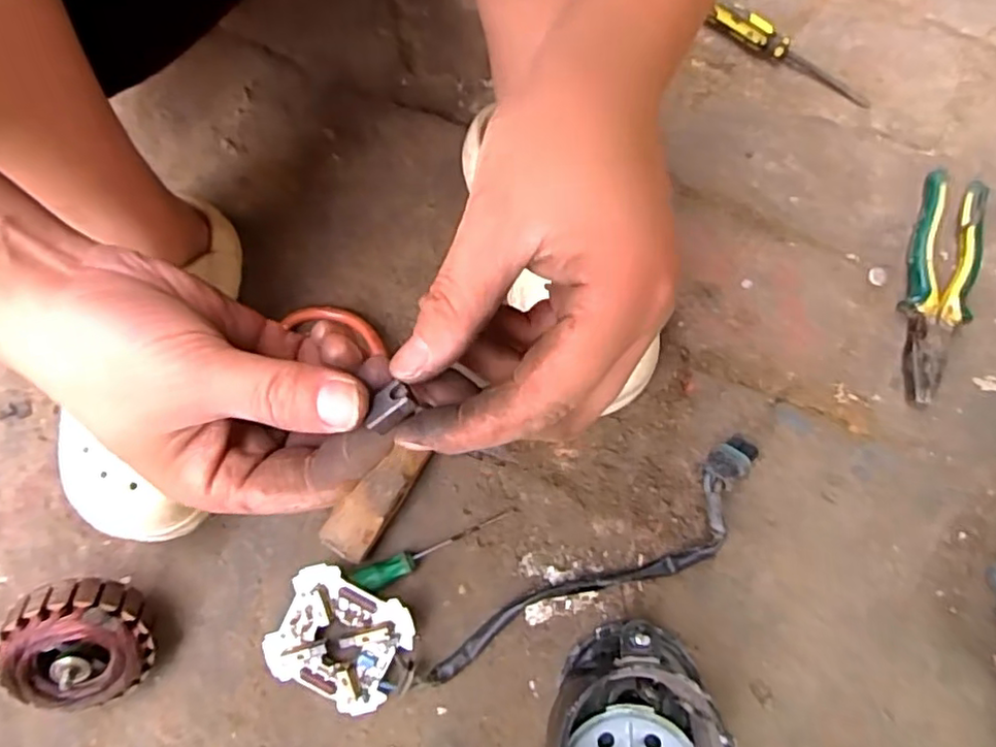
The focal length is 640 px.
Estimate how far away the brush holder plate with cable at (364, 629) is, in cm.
45.3
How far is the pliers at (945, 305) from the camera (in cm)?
51.6
